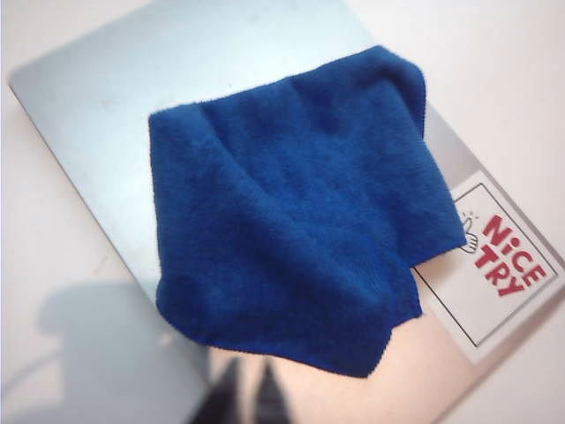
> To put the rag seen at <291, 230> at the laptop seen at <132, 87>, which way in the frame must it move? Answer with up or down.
Up.
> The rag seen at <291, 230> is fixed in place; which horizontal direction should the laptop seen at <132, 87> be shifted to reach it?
Right.
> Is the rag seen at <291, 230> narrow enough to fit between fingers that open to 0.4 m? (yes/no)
Yes.
